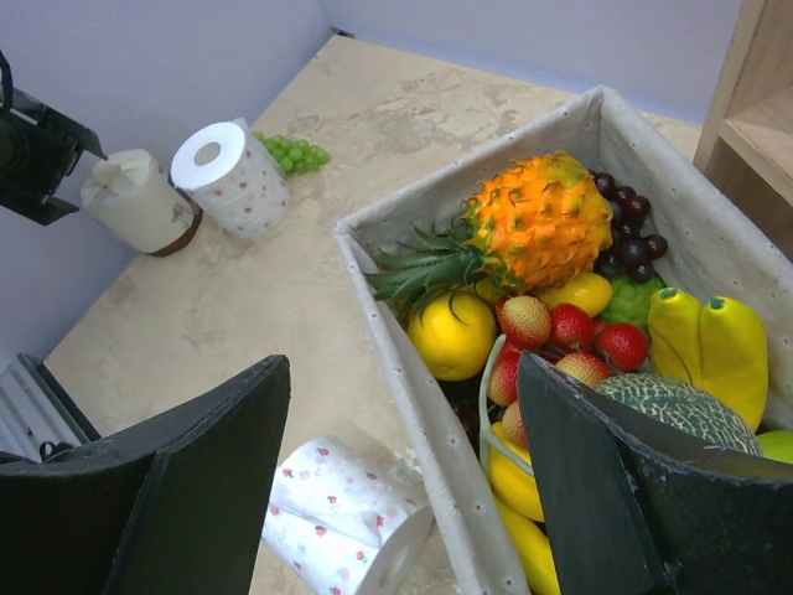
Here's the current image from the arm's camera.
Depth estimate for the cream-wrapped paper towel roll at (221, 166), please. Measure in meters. 0.588 meters.
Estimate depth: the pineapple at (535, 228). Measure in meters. 0.337 meters.
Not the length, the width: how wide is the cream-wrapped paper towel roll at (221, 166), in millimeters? 106 millimeters.
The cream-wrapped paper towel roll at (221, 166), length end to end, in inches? 6.0 inches.
